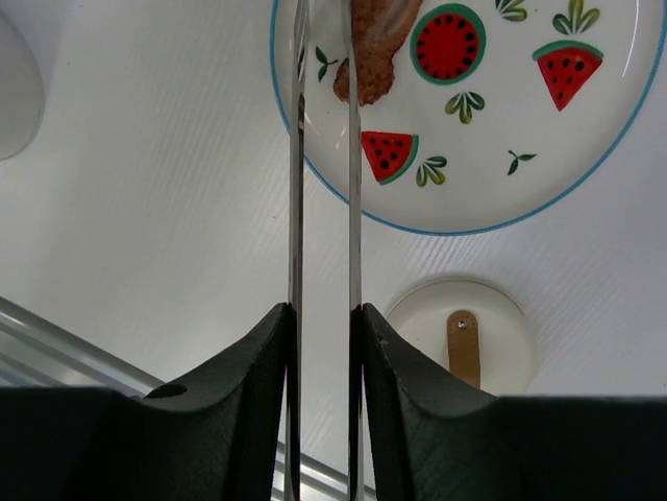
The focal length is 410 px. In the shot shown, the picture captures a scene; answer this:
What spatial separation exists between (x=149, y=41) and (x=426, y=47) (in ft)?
0.551

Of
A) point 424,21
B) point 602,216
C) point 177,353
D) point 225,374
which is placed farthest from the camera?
point 177,353

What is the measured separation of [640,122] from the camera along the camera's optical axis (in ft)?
0.771

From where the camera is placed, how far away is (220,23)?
0.792ft

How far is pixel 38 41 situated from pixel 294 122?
0.574 ft

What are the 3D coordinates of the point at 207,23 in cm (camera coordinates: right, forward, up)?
(-7.5, 24.2, 13.8)

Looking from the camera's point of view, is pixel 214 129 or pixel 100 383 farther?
pixel 100 383

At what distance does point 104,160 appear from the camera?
27.8 cm

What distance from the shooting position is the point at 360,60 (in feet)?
0.759

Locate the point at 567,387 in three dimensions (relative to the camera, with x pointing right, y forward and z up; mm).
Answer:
(173, 298, -98)

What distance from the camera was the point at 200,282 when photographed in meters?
0.302

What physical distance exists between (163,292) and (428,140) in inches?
8.65

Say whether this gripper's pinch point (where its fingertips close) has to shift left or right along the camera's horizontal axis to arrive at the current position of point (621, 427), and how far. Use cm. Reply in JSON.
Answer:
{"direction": "right", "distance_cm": 2.7}

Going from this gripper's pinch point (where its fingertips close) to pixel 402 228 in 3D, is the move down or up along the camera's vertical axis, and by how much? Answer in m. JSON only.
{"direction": "up", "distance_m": 0.036}

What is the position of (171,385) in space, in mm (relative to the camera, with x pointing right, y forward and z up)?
(-32, 79, -26)

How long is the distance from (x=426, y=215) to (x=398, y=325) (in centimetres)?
7.6

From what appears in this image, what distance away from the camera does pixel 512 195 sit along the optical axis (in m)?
0.247

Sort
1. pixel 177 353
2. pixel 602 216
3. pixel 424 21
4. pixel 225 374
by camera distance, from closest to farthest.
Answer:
1. pixel 225 374
2. pixel 424 21
3. pixel 602 216
4. pixel 177 353

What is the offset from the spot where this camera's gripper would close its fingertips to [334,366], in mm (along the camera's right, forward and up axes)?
(4, 165, -66)

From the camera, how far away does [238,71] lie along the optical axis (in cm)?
25.0

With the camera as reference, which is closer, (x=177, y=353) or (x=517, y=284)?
(x=517, y=284)

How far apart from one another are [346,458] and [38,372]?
0.273 m

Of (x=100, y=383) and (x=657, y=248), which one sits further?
(x=100, y=383)

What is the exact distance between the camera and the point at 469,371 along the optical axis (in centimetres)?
25.8

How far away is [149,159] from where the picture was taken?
0.901ft

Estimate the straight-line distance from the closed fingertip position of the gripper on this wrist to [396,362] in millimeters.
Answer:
59

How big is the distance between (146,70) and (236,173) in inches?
3.29
